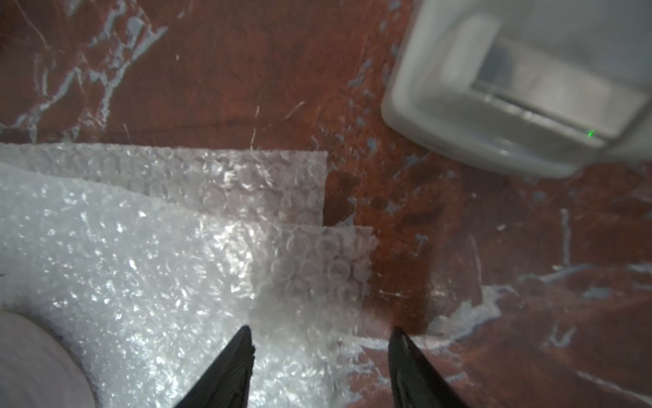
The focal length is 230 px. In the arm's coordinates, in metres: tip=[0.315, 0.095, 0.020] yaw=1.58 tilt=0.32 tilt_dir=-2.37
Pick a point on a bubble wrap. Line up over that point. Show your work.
Bubble wrap: at (243, 184)
Spot straight below the gripper: (325, 317)
Error right in the image: about -0.036 m
Error up in the image: about 0.056 m
Image right, in the arm's axes = (cos(yaw), sin(yaw)) = (cos(1.58), sin(1.58)) = (-0.009, 1.000)
Image up, in the arm's axes = (-sin(yaw), cos(yaw)) = (-1.000, -0.009)
Move = error right * image right + error up * image up = -0.036 * (-0.009, 1.000) + 0.056 * (-1.000, -0.009) = (-0.056, -0.037) m
Goal = tip + move = (0.315, 0.095) + (-0.056, -0.037) = (0.259, 0.058) m
Distance to move = sqrt((-0.056)^2 + (-0.037)^2) = 0.067 m
Lined up to begin with (within 0.02 m)? 0.067 >= 0.02, so no
